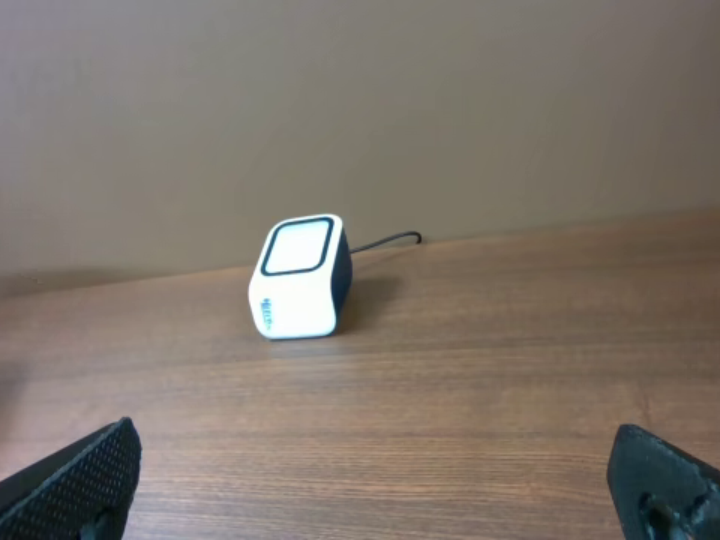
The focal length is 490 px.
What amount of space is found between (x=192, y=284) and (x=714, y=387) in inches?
24.07

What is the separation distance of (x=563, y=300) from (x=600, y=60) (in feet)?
0.834

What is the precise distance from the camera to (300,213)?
651mm

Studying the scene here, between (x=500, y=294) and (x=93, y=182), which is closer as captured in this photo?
(x=500, y=294)

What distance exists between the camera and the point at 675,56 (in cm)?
47.1

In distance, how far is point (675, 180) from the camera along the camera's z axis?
525 mm

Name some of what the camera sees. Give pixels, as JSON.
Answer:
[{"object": "dark cable", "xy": [386, 240]}]

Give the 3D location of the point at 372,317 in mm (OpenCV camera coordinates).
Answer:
(13, 48, 500)

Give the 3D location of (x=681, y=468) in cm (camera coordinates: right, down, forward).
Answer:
(4.9, 3.0, 7.2)

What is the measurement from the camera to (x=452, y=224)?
61.0 centimetres

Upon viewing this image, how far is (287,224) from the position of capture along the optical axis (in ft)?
1.819

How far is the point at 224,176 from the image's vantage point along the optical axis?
0.649m

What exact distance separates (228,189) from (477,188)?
0.326 metres

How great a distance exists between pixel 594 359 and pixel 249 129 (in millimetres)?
468

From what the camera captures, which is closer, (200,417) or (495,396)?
(495,396)

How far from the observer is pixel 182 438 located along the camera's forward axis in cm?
40.3

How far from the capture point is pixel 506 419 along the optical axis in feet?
1.100

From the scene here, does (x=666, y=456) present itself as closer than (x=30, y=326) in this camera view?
Yes
